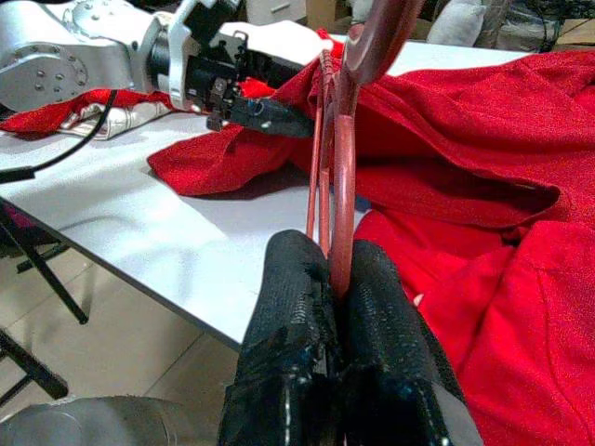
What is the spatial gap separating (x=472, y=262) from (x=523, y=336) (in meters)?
0.063

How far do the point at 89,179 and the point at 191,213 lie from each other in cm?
15.0

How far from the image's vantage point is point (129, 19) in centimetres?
28.1

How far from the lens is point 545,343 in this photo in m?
0.197

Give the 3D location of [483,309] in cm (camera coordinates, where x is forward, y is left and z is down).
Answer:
(22.1, -11.1, 5.2)

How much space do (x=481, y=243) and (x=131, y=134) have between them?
0.451 meters

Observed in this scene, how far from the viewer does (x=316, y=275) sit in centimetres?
7.1

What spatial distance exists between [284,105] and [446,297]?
17.5 centimetres

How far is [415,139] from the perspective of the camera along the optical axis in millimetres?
291

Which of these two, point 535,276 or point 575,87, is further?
point 575,87

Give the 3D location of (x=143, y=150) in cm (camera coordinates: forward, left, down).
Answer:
(47.7, 19.0, -9.0)

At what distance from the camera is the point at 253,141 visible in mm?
322

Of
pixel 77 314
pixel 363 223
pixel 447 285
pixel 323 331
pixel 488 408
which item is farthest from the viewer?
pixel 77 314

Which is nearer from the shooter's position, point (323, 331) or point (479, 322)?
point (323, 331)

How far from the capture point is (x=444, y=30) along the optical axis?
4.107 ft

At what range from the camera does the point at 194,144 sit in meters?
0.412

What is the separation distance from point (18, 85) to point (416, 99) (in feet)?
0.898

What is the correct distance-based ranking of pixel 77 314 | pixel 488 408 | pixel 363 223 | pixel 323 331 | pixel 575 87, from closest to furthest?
pixel 323 331, pixel 488 408, pixel 363 223, pixel 575 87, pixel 77 314

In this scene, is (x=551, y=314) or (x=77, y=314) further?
(x=77, y=314)

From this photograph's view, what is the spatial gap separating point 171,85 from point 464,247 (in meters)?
0.247

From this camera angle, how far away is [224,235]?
342 millimetres

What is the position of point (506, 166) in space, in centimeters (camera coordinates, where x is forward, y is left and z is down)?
(28.7, -16.1, -4.2)

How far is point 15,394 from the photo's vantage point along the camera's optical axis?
0.961 meters
